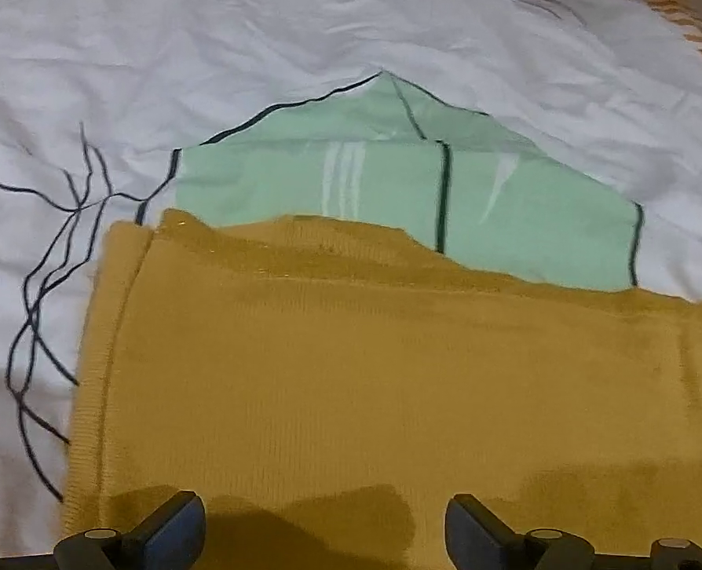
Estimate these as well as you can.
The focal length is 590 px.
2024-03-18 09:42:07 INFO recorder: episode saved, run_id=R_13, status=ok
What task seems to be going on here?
The gripper seems to be handling or folding a piece of fabric laid out on a bed or similar surface.

closer one? the spot at pixel (8,503) / the mustard-yellow knit garment @ (452,398)
Format: JSON
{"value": "spot at pixel (8,503)"}

Work out how far the spot at pixel (509,420) is from the camera's viewpoint. [millimeters] Format: JSON
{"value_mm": 198}

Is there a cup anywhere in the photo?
No, there is no cup in the photo.

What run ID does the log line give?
R_13

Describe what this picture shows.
A mustard-yellow knit fabric item lies on a white sheet printed with a pale green shape and black lines, with two dark gripper fingers at the bottom edge.

